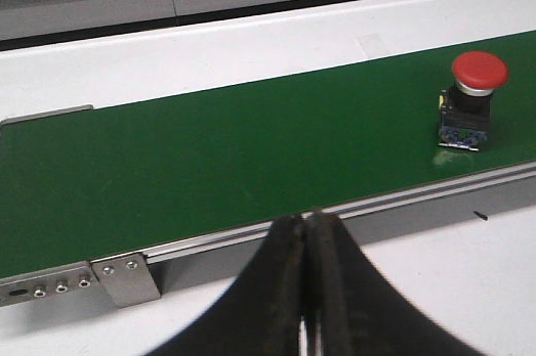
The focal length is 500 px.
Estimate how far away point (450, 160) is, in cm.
39.4
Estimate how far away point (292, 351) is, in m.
0.075
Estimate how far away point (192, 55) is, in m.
0.587
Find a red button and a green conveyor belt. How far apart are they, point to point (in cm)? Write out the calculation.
Red button: pixel (476, 69), depth ≈ 37.6 cm
Green conveyor belt: pixel (97, 183), depth ≈ 38.3 cm
Gap across the image ≈ 29.7 cm
Depth gap = 38.3 − 37.6 = 0.7 cm
Straight-line distance = √(gap across the image² + depth gap²) = √(29.7² + 0.7²) = 29.7 cm
